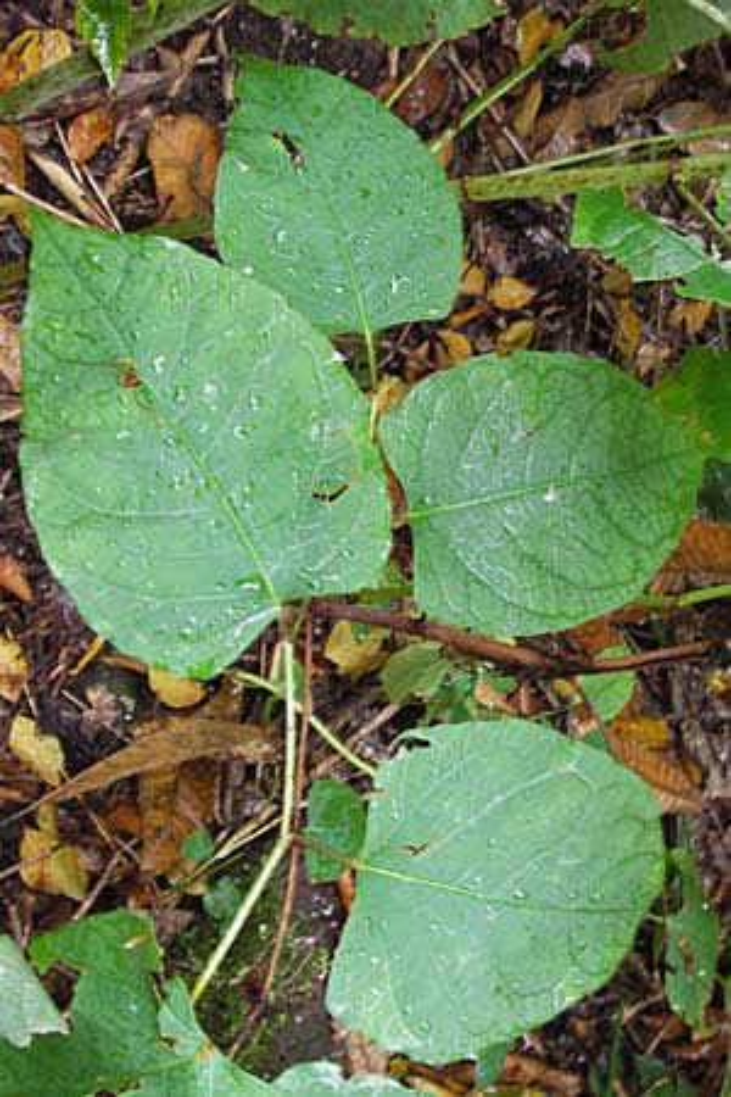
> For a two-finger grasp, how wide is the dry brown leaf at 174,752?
~0.017 meters.
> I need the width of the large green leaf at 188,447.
~0.111 meters.
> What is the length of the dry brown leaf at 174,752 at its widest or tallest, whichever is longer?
~0.084 meters.
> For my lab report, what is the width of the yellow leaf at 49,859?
~0.023 meters.
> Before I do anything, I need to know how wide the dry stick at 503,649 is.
~0.006 meters.
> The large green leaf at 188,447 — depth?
~0.530 meters.
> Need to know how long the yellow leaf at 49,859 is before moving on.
~0.034 meters.
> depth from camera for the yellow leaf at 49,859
~0.775 meters.
